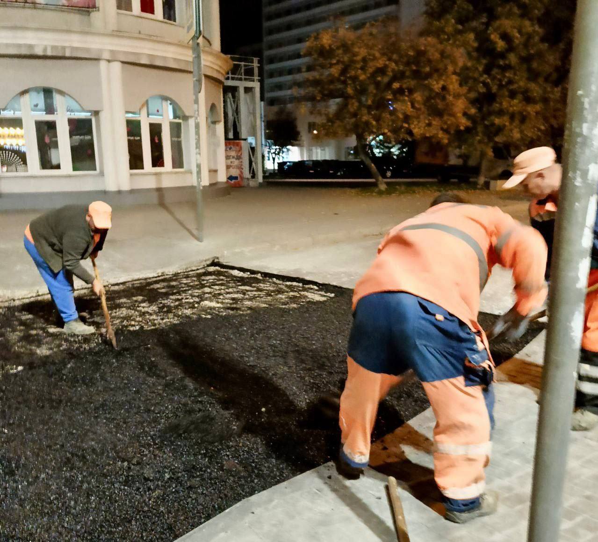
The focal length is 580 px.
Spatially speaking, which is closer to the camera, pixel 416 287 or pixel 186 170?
pixel 416 287

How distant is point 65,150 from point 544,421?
657 inches

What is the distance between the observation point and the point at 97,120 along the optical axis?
16375 millimetres

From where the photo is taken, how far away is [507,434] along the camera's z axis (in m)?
3.41

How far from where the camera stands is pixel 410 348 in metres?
2.48

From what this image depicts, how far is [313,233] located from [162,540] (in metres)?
8.68

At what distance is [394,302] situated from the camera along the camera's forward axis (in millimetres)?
2490

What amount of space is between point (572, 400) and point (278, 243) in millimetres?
8744

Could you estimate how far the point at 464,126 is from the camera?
2175 centimetres

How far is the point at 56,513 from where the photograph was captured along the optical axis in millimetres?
2840

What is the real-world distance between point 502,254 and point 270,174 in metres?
42.1

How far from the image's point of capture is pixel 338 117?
20359 mm

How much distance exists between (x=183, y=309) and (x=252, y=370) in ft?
6.74

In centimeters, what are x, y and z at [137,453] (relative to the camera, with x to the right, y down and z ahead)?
(-94, 106, 340)

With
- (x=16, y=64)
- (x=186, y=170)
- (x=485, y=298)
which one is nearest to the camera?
(x=485, y=298)

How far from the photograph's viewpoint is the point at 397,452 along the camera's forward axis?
3332 mm

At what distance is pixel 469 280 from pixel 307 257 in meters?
6.87

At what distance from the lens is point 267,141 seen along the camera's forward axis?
63.0 meters

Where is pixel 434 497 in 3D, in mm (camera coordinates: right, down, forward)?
(667, 1117, 2879)

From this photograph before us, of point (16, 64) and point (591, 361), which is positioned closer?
point (591, 361)

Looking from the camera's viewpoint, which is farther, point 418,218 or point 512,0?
point 512,0

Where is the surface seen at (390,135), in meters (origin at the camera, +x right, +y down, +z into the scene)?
(3.19, -4.75, 20.45)

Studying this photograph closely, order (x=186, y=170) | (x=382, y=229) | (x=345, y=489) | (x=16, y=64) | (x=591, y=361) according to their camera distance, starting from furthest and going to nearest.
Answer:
(x=186, y=170) > (x=16, y=64) > (x=382, y=229) > (x=591, y=361) > (x=345, y=489)
